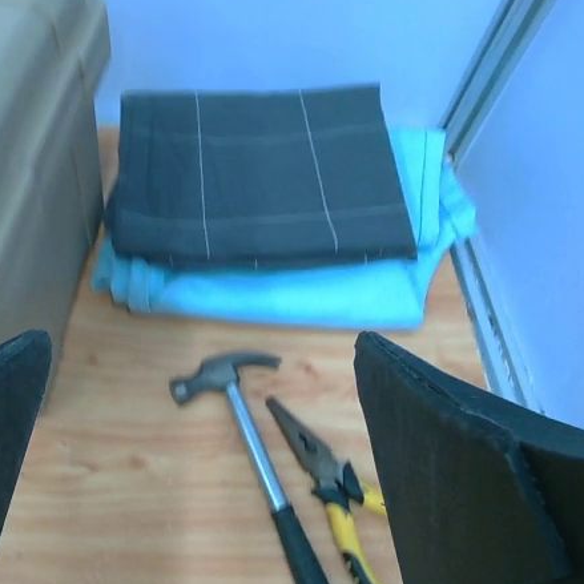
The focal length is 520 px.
The side of the gripper that the black handle located at <310, 579> is on is the right.
